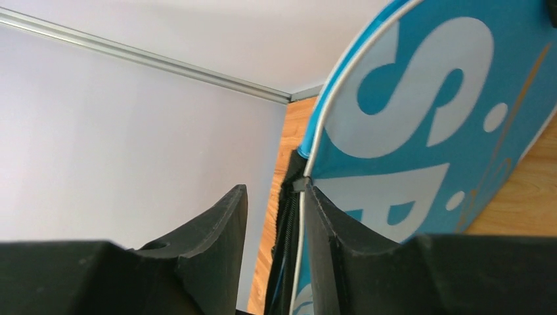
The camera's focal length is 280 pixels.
Quick check: how far is the surface at [485, 94] from the surface at [236, 254]?
Answer:
18.7 centimeters
Which is at less depth: the surface at [537, 163] or the surface at [245, 101]?
Answer:
the surface at [537, 163]
Depth check: which is nearer the camera, the surface at [86, 33] or the surface at [236, 254]?
Answer:
the surface at [236, 254]
Say the depth of the surface at [258, 244].
Answer:
88.6 centimeters
For the log: distance between the surface at [537, 163] and the surface at [245, 101]?
Answer:
69.5 centimeters
Along the viewing direction, how far away is the surface at [420, 266]?
Answer:
3.5 centimeters
please estimate depth for the surface at [485, 94]
Answer:
18.3 centimeters
